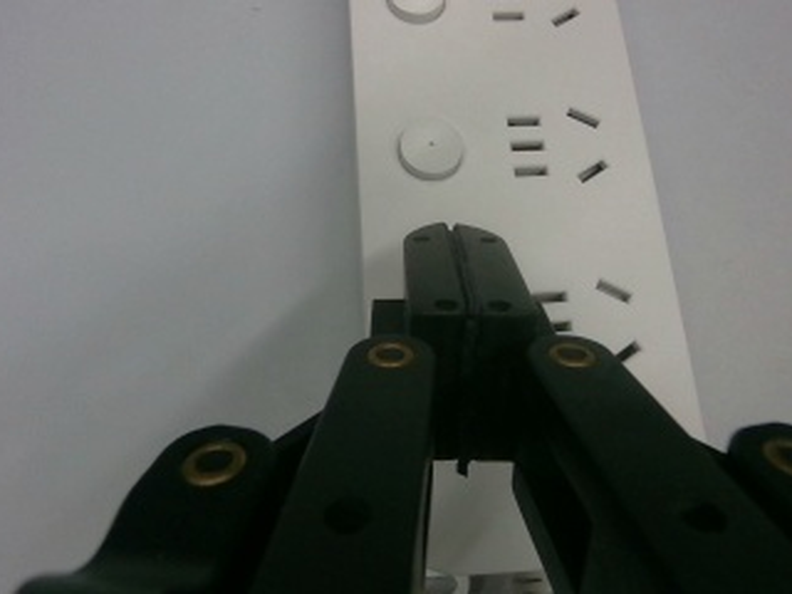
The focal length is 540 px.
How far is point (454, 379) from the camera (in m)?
0.08
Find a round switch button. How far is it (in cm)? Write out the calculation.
Position in the image: (431, 149)
Edge pixels: (397, 148), (466, 148)
Apparent size = 466 − 397 = 69 px
Actual size ≈ 1.6 cm
Distance from the camera = focal length × actual size / apparent size = 540 × 1.6 / 69 = 12.5 cm
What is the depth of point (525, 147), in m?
0.12
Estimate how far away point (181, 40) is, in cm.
16.1
